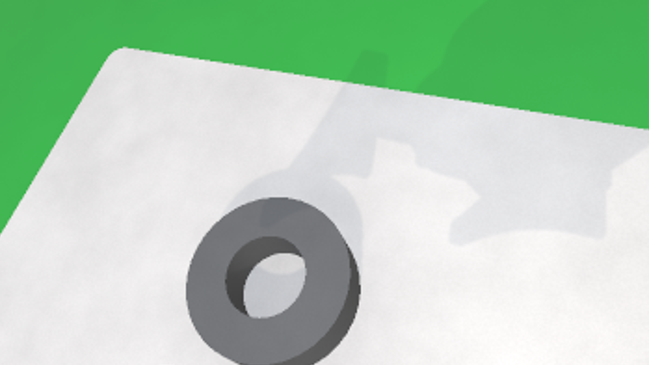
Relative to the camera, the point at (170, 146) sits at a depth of 10.8 inches.
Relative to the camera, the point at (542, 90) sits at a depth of 9.4 inches.
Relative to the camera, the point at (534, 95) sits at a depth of 9.4 inches.
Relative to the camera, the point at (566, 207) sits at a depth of 8.4 inches.
